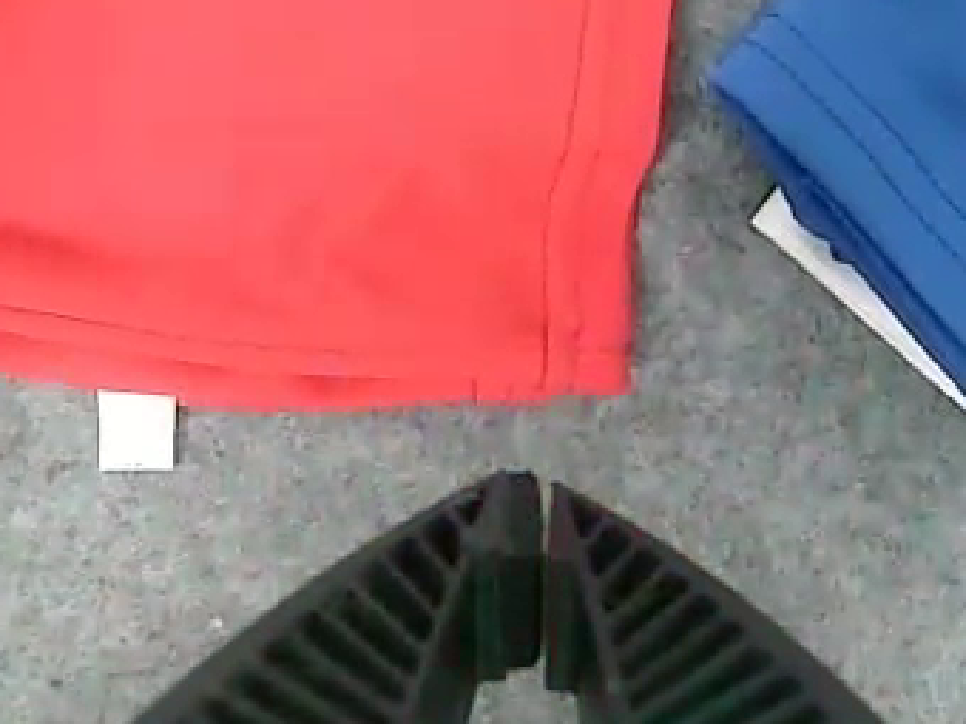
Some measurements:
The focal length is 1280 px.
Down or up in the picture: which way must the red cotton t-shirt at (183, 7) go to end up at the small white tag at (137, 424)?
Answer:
Down.
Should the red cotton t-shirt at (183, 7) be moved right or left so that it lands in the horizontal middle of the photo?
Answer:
Right.
